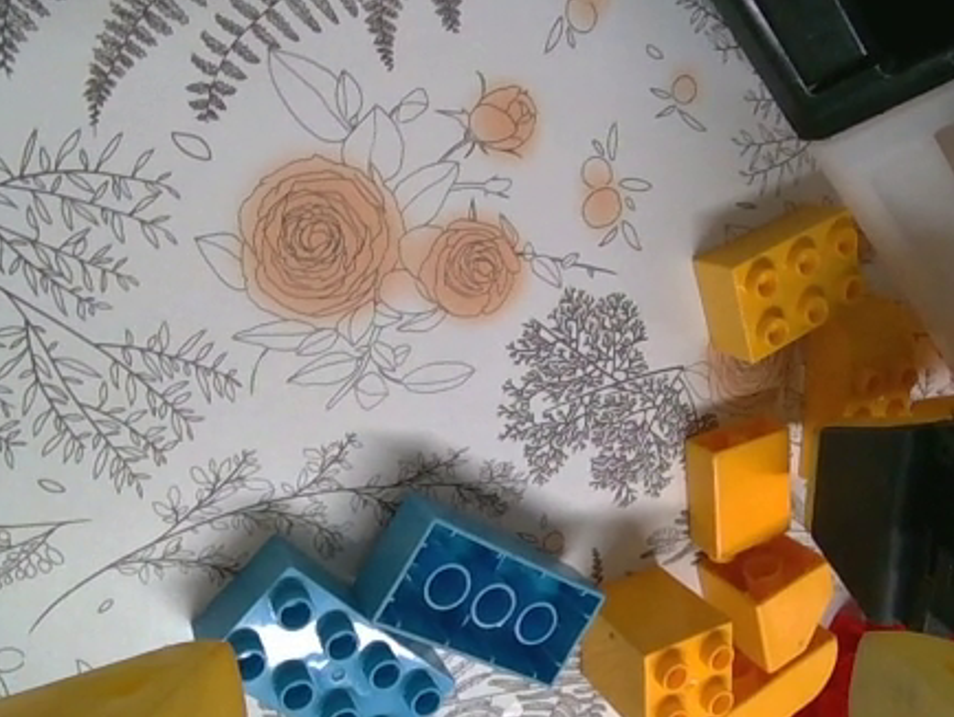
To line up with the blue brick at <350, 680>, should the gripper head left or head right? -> Left.
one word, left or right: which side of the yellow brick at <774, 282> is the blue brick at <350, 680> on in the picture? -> Left.
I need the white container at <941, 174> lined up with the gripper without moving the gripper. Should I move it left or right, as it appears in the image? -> Left.
